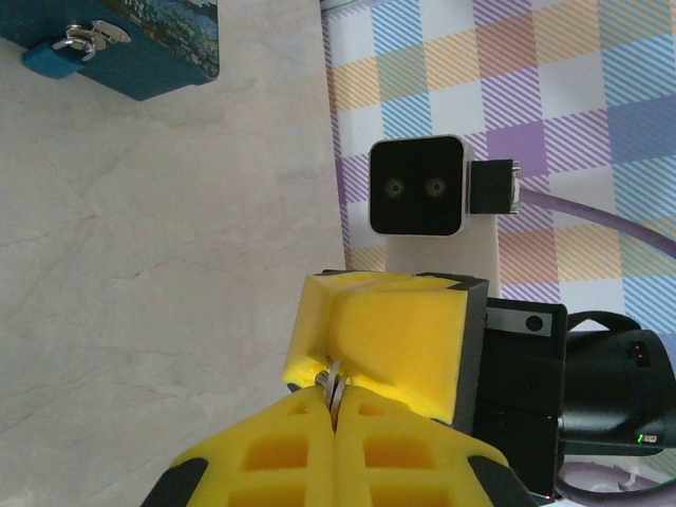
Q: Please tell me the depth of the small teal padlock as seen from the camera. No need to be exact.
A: 25 cm
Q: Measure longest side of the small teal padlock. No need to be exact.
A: 4 cm
